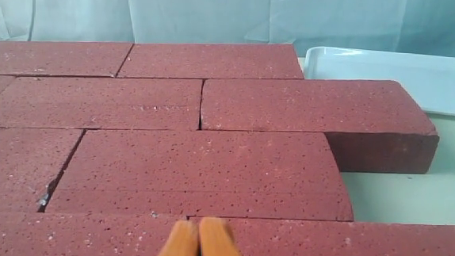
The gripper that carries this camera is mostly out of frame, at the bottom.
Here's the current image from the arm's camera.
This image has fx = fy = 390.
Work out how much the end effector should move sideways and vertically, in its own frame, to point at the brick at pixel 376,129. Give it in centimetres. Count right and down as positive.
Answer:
+17.7, +5.1
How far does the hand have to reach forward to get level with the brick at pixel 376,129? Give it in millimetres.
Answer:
269
